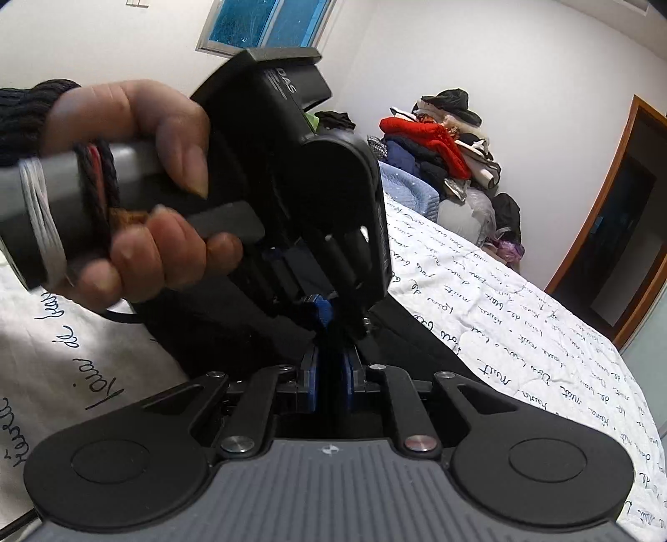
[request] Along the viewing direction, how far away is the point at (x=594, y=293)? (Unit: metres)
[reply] 2.734m
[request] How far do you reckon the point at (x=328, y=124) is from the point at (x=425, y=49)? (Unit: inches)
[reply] 48.1in
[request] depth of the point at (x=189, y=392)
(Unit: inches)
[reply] 3.0in
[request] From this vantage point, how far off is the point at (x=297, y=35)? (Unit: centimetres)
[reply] 217.7cm
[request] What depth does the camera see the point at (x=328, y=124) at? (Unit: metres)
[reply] 2.702m
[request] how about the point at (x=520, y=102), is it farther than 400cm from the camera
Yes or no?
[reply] no
